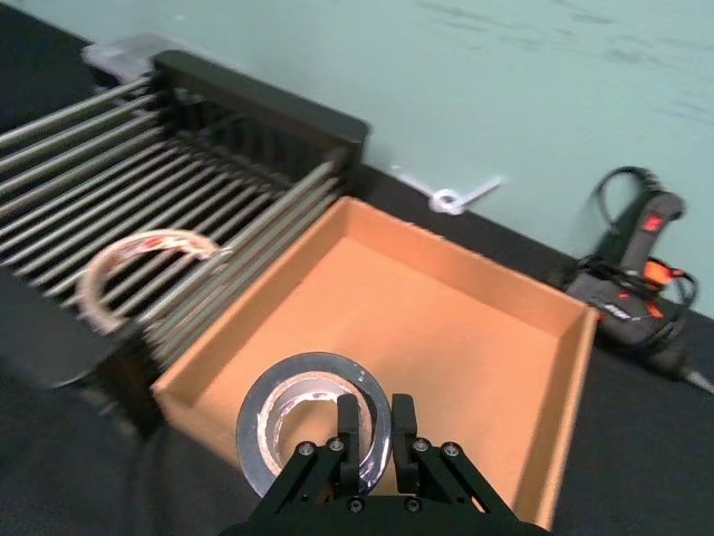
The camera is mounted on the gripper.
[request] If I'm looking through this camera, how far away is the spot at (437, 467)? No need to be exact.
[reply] 0.15 m
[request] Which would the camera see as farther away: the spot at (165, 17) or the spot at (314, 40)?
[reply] the spot at (165, 17)
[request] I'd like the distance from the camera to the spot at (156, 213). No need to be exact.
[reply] 0.36 m
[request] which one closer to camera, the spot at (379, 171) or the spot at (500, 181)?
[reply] the spot at (500, 181)
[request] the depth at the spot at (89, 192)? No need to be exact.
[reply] 0.37 m
